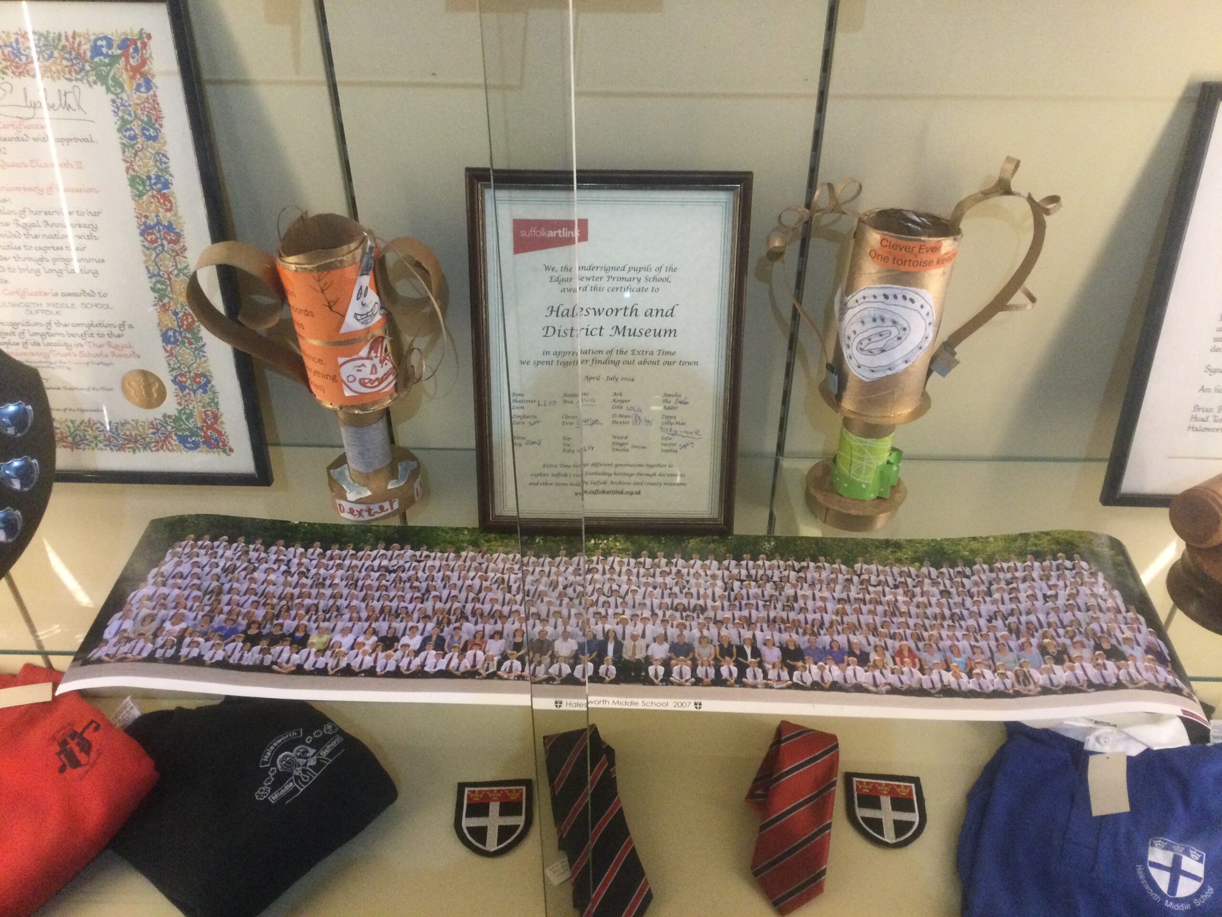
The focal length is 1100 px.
est. length of the gold painted cardboard cup at (336, 344):
241 mm
the gold painted cardboard cup at (336, 344) distance from lens:
846 mm
the gold handmade trophy at (893, 337) span:
321 mm
